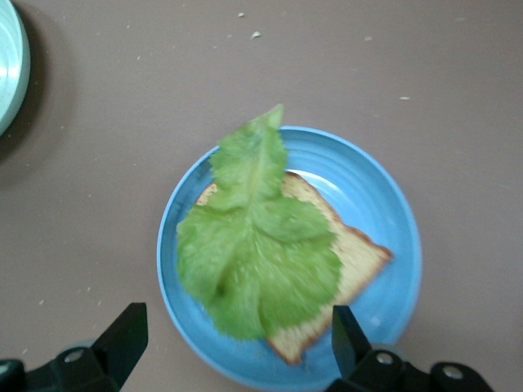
Of the lettuce leaf and the browned bread slice, the object farther from the gripper's fingertips is the browned bread slice.
In the image, the sideways direction away from the plate near x=365, y=196 for the gripper is left.
the on-screen vertical direction for getting the browned bread slice to the plate near x=365, y=196 is up
